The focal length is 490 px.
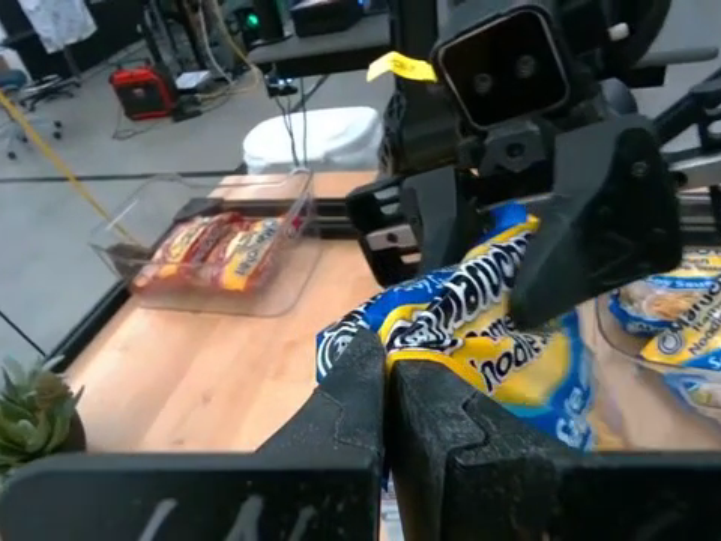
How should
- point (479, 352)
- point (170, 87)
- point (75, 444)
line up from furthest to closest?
point (170, 87) → point (75, 444) → point (479, 352)

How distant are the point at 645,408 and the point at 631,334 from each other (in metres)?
0.07

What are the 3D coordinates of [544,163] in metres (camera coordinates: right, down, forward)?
(0.074, -0.044, 0.201)

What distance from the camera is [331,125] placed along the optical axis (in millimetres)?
1497

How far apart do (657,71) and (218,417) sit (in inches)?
31.31

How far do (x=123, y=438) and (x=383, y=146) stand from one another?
0.41 meters

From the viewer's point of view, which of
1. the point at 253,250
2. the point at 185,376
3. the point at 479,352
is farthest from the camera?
the point at 253,250

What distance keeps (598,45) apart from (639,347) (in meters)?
0.30

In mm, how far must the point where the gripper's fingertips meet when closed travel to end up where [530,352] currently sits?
53

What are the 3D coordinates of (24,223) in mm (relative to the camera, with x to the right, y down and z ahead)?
(-2089, -294, 2907)

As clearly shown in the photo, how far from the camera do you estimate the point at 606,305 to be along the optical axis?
1.548ft

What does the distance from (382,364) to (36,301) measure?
2624 mm

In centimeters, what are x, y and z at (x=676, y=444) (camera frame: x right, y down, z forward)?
(22.9, 12.6, 36.1)

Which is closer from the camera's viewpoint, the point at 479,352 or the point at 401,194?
the point at 479,352

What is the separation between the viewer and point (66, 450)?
15.64 inches

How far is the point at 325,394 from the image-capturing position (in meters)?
0.07

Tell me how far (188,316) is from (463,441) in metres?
0.56

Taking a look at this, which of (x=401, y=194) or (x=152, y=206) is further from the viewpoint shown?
(x=152, y=206)

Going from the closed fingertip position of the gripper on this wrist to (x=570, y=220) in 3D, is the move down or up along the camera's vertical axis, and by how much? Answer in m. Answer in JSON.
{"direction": "up", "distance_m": 0.036}

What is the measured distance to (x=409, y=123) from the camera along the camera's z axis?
52.0 centimetres

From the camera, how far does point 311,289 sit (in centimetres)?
57.6

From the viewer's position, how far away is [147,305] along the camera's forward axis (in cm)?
60.8

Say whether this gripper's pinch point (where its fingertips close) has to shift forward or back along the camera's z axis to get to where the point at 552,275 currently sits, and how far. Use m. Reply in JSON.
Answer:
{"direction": "forward", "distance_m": 0.036}

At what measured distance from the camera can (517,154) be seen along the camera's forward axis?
0.679ft

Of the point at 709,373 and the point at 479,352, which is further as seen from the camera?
the point at 709,373

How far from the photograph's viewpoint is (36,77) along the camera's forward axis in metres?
5.03

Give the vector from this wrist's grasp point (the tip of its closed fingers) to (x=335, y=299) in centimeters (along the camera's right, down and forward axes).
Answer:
(-3.4, 1.3, 44.4)
